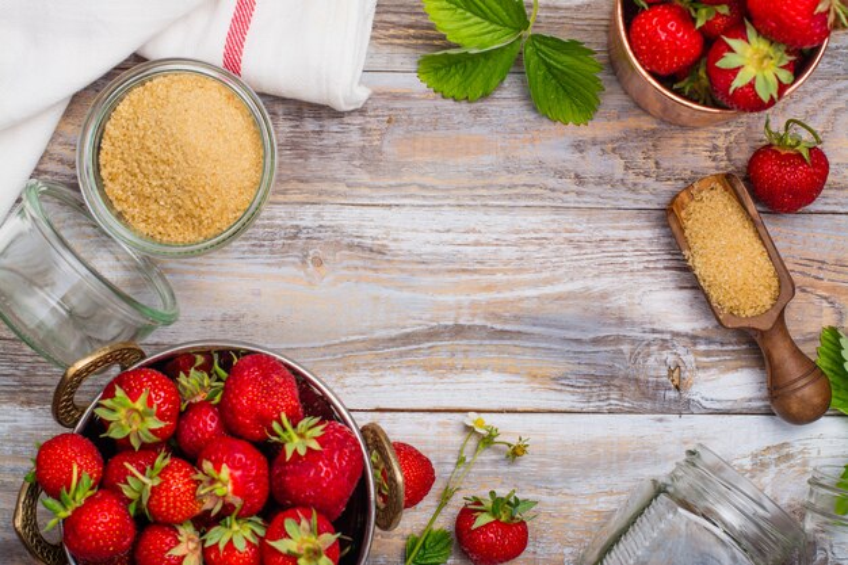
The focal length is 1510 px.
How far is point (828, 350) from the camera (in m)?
0.731
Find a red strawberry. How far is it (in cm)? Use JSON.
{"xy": [316, 465], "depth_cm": 60.7}
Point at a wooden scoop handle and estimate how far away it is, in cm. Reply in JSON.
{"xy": [793, 377], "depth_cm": 71.8}
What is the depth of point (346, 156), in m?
0.733
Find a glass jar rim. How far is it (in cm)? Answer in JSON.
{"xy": [94, 147], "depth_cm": 69.7}
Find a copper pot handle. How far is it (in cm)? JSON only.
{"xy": [392, 477], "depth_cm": 61.8}
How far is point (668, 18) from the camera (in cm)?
66.6
